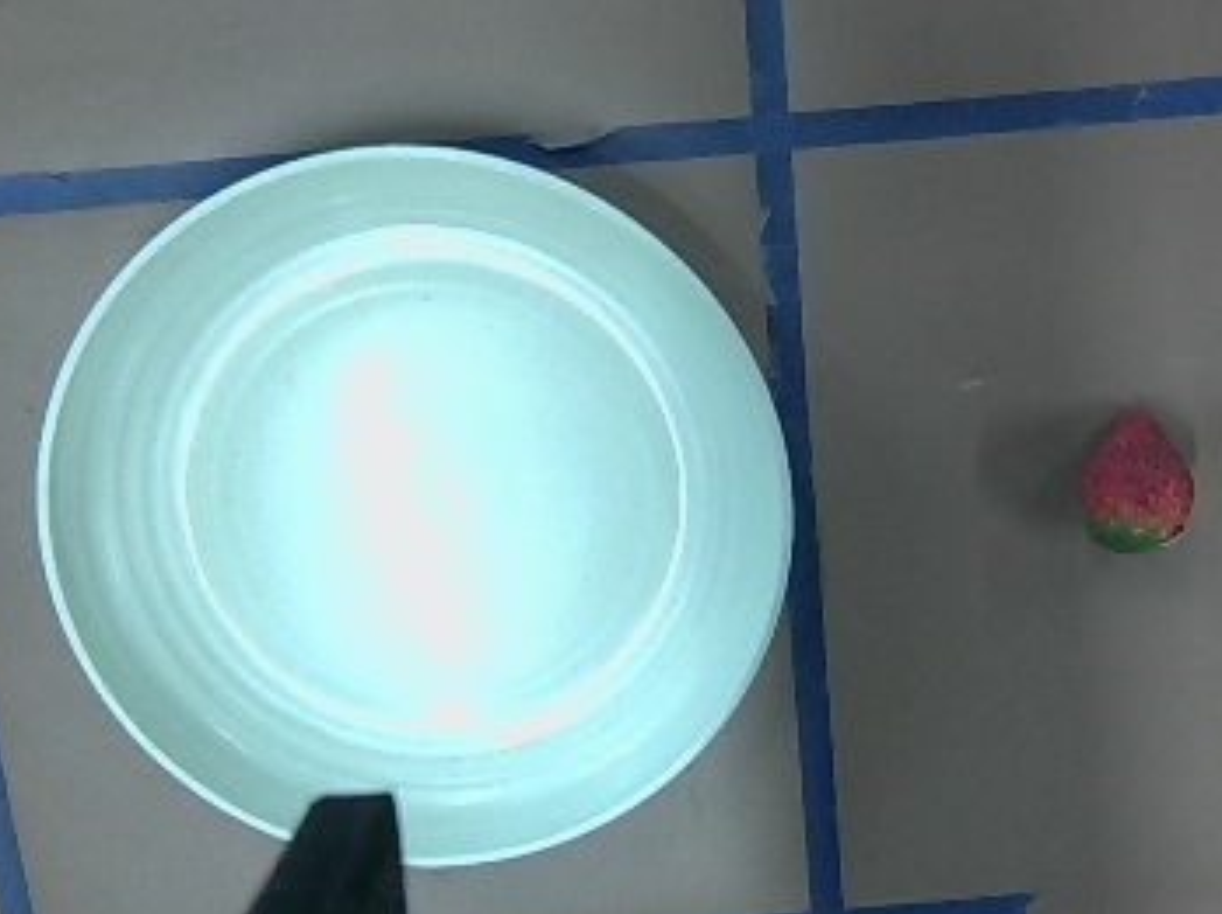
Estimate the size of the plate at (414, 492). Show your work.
Actual span ≈ 19.7 cm
Edge pixels: (40, 506), (789, 506)
Span in the image = 789 − 40 = 749 px
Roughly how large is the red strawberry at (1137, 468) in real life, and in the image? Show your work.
Actual span ≈ 3.9 cm
Edge pixels: (1137, 411), (1137, 551)
Span in the image = 551 − 411 = 140 px
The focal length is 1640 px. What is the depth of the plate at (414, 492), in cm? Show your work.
Depth = focal length × actual span / span in the image = 1640 × 19.7 / 749 = 43.1 cm
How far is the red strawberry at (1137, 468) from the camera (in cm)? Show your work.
Depth = focal length × actual span / span in the image = 1640 × 3.9 / 140 = 45.7 cm
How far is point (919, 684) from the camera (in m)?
0.48
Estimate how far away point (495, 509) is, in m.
0.45
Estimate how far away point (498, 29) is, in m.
0.42
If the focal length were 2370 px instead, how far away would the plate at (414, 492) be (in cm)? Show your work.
Depth = focal length × actual span / span in the image = 2370 × 19.7 / 749 = 62.3 cm
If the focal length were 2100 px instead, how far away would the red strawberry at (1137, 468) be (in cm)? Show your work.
Depth = focal length × actual span / span in the image = 2100 × 3.9 / 140 = 58.5 cm
